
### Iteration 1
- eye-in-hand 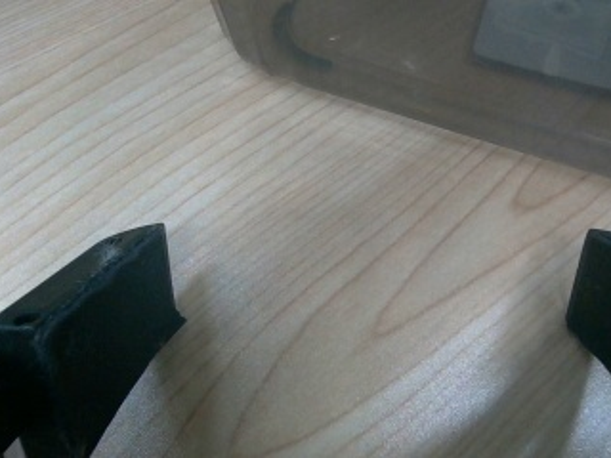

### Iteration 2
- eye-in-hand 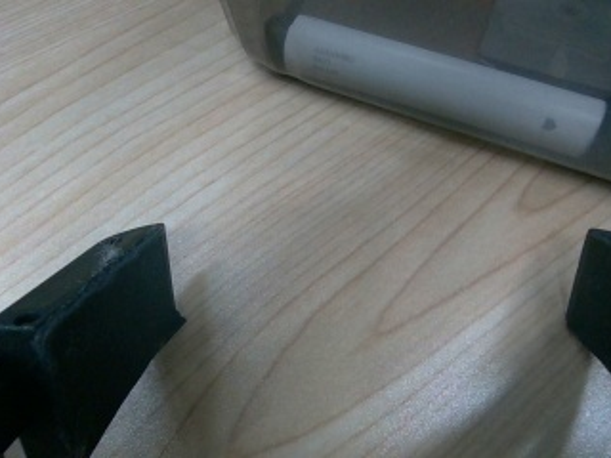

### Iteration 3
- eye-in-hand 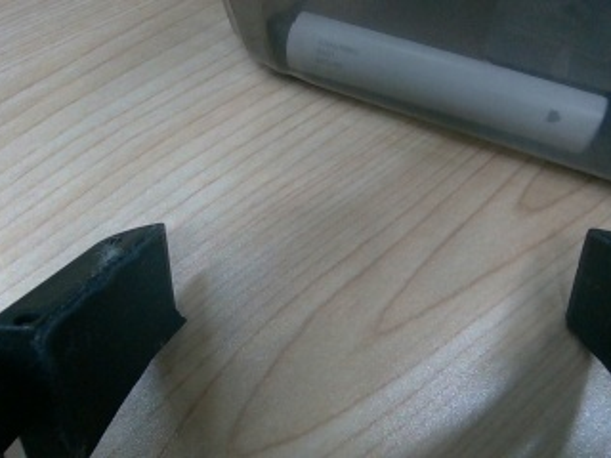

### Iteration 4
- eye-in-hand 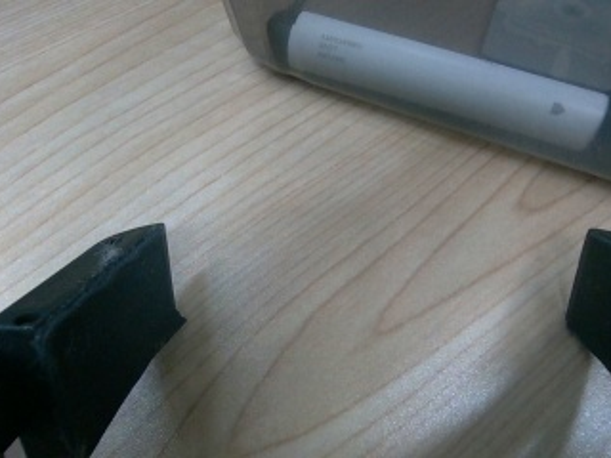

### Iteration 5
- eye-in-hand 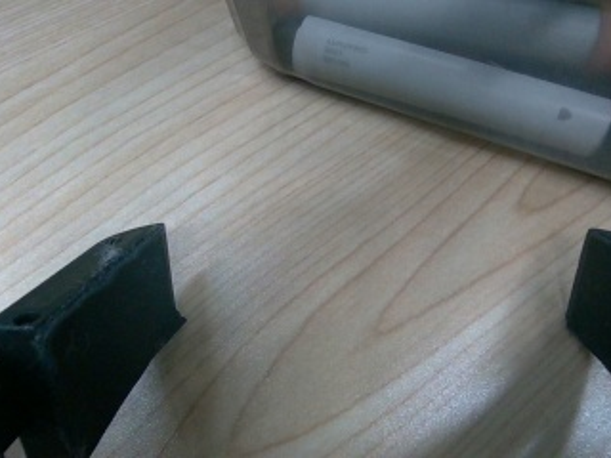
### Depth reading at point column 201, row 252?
10.6 centimeters.

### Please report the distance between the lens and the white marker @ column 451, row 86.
10.3 centimeters.

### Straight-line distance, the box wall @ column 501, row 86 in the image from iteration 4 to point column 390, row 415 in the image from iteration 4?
8.2 centimeters.

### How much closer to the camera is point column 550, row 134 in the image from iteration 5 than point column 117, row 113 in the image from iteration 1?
2.7 centimeters.

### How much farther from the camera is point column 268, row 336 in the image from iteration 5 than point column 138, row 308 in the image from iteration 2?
2.2 centimeters.

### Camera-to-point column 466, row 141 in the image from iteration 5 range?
11.6 centimeters.

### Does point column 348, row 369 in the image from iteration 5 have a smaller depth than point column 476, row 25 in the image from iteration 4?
Yep.

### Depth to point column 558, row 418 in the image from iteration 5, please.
8.5 centimeters.

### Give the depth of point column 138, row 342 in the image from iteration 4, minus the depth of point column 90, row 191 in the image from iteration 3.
-4.0 centimeters.

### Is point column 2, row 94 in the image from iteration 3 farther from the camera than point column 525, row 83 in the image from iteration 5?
Yep.

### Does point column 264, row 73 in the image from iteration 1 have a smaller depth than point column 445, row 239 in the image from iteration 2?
Nope.

